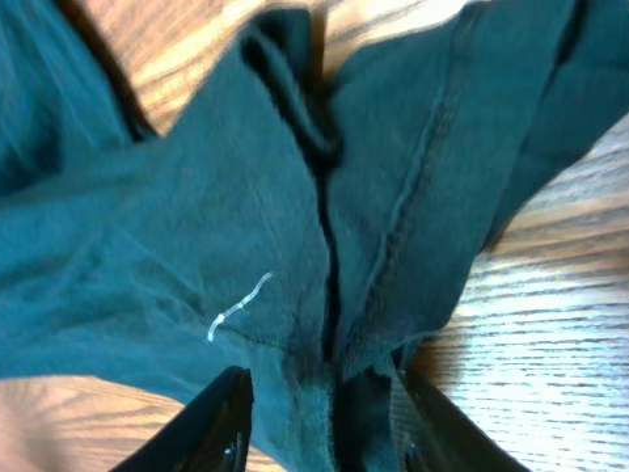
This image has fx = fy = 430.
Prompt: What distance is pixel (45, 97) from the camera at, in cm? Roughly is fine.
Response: 20 cm.

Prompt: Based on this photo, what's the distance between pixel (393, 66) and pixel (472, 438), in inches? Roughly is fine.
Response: Estimated: 3 in.

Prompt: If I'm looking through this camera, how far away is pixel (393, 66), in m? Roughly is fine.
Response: Roughly 0.11 m from the viewpoint.

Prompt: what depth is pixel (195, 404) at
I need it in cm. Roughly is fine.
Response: Roughly 7 cm.

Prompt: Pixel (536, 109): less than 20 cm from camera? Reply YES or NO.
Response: YES

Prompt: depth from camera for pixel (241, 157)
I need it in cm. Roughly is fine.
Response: Its depth is about 14 cm.

